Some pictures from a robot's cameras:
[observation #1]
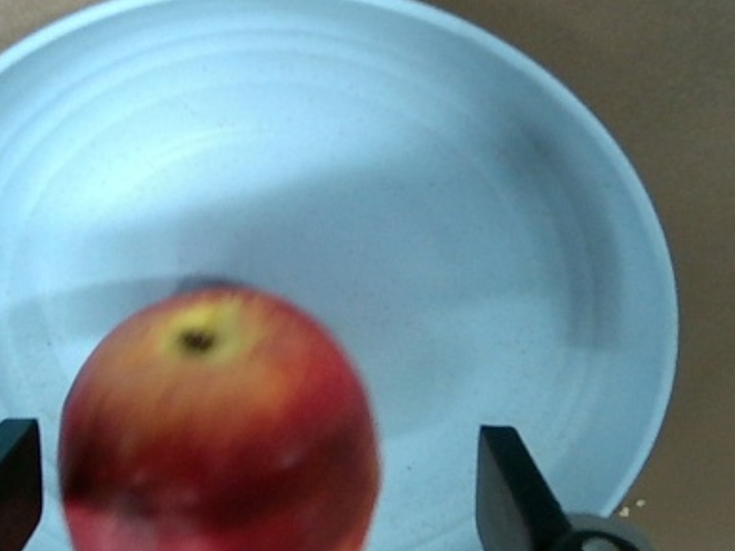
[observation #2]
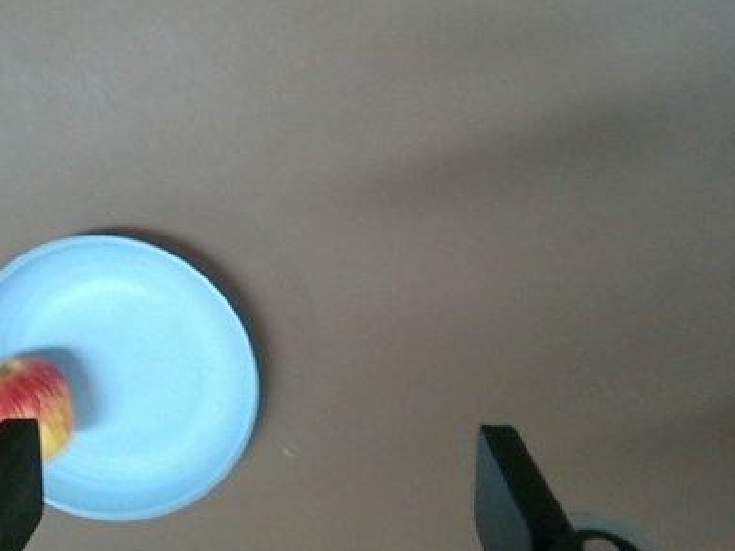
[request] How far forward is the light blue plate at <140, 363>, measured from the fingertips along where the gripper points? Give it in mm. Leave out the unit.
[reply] 337
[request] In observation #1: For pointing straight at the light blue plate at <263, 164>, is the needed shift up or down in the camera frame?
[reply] up
